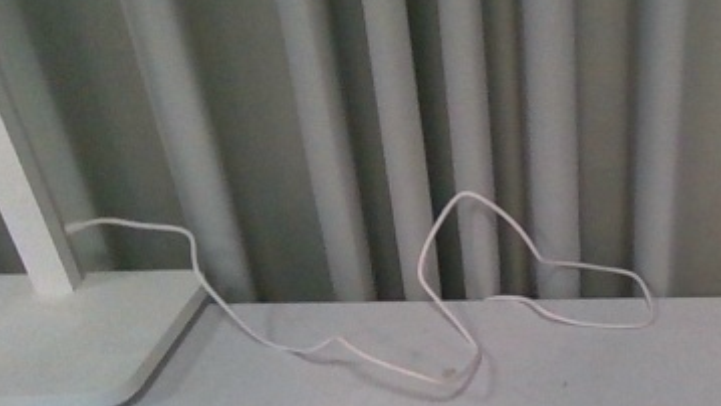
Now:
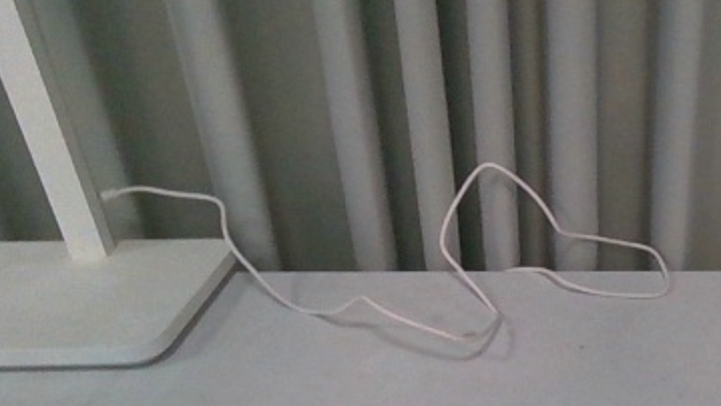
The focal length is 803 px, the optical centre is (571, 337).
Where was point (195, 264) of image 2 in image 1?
[165, 298]
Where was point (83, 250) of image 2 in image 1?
[48, 284]
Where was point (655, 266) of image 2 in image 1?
[639, 293]
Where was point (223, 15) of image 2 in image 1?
[188, 41]
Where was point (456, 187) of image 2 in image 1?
[434, 214]
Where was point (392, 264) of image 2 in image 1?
[370, 292]
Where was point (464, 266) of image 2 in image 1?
[444, 295]
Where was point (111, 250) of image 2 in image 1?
[77, 284]
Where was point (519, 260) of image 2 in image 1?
[500, 288]
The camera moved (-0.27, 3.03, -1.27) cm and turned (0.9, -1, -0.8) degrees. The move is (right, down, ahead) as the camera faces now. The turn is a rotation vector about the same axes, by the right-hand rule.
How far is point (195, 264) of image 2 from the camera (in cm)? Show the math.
Same point in image 1: (165, 298)
Lens distortion: small
Corrected for the turn = (165, 298) rotated by (-0.9, 1, 0.8) degrees = (183, 305)
Shift in y = 305 - 264 = 41 px
Pixels from centre = 305 - 337 = -32 px
Depth = (focal length * move down - pixels from centre * move ahead) / shift = (803 * 3.03 - (-32) * (-1.27)) / 41 = (2433.09 - 40.64) / 41 = 2392.45 / 41 = 58.4 cm
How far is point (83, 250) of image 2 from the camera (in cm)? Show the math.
Same point in image 1: (48, 284)
Lens distortion: small
Corrected for the turn = (48, 284) rotated by (-0.9, 1, 0.8) degrees = (69, 290)
Shift in y = 290 - 250 = 40 px
Pixels from centre = 290 - 337 = -47 px
Depth = (focal length * move down - pixels from centre * move ahead) / shift = (803 * 3.03 - (-47) * (-1.27)) / 40 = (2433.09 - 59.69) / 40 = 2373.4 / 40 = 59.3 cm
